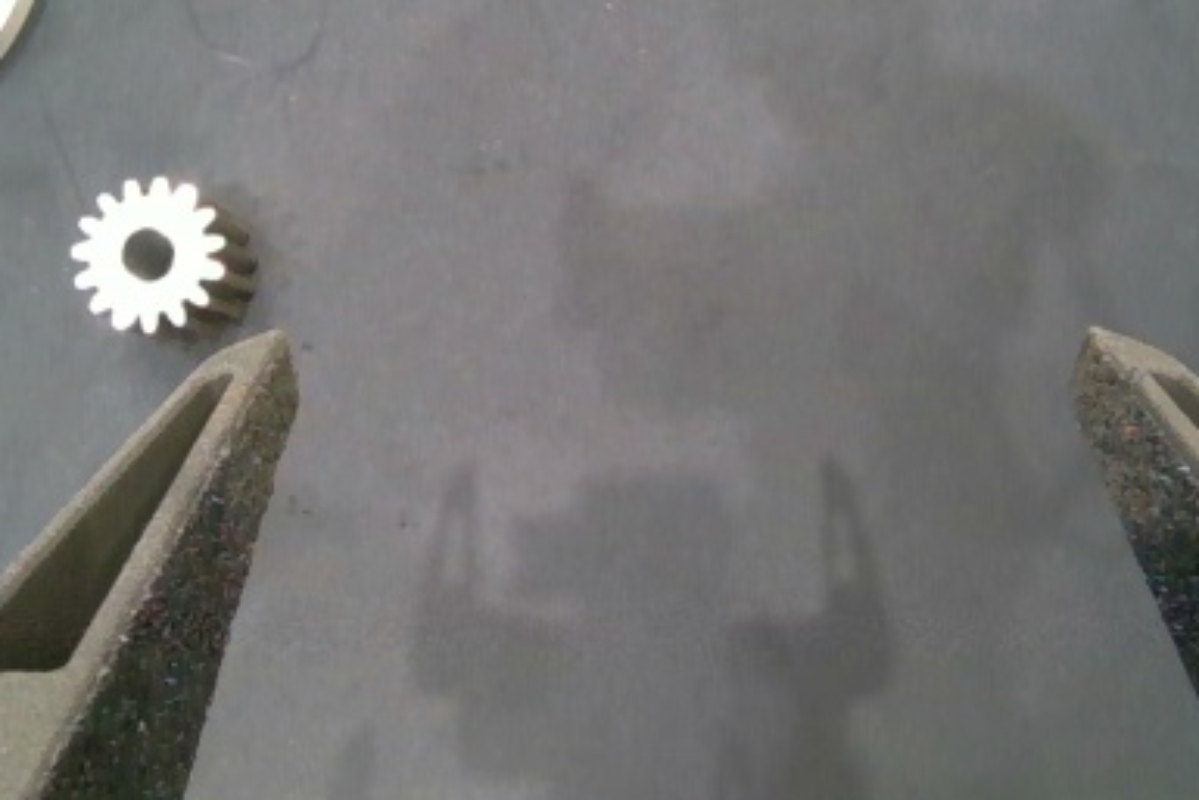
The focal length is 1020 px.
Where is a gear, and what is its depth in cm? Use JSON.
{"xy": [163, 250], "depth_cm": 27.9}
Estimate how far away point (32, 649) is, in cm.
8.5
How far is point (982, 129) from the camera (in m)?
0.29
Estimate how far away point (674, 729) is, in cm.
28.4
